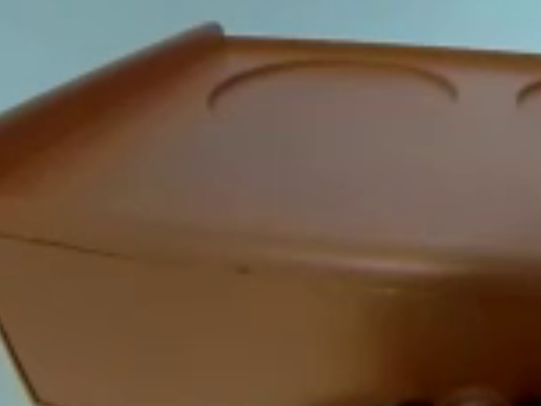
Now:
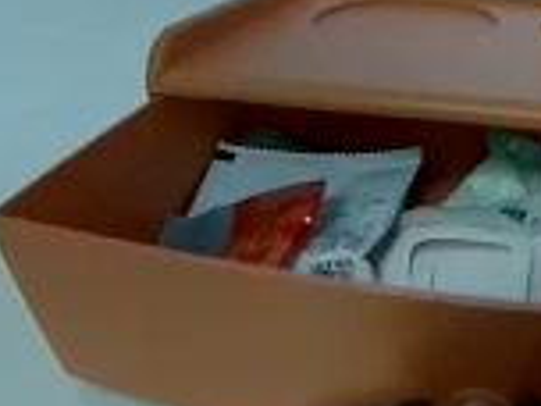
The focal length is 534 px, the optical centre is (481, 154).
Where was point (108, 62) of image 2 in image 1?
hidden
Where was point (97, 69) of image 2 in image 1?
out of view
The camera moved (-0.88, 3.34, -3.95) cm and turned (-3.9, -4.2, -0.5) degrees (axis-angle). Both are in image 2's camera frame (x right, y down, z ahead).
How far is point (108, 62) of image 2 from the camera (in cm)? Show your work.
Same point in image 1: hidden, so can't triangulate
Depth: about 31.2 cm
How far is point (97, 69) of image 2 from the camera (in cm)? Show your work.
Same point in image 1: out of view, so can't triangulate
Depth: about 30.9 cm
